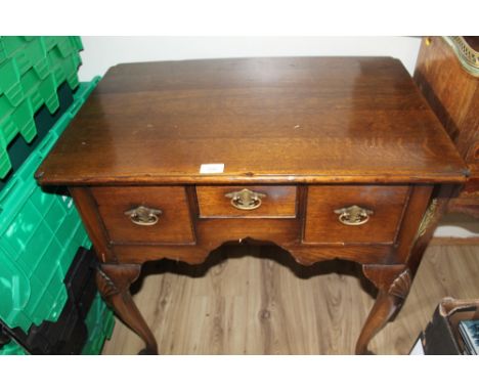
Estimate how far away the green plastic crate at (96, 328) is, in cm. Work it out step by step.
Edges: (99, 294), (83, 354)
Real span ≈ 23.2 cm
Span in the image = √((99 − 83)² + (354 − 294)²) = 62 px
Focal length ≈ 380 px
Depth = focal length × real span ÷ span in the image = 380 × 23.2 ÷ 62 = 142.2 cm
